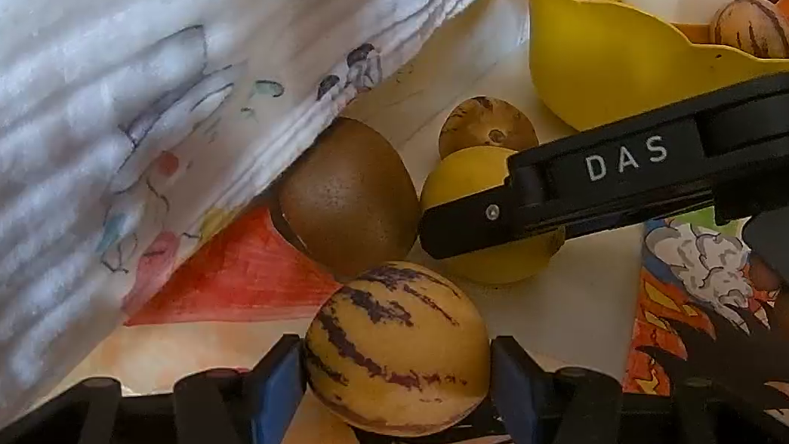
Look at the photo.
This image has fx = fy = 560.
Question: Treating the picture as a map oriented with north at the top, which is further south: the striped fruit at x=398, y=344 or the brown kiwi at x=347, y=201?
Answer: the striped fruit

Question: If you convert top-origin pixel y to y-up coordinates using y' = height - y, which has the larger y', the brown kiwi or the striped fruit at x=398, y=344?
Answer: the brown kiwi

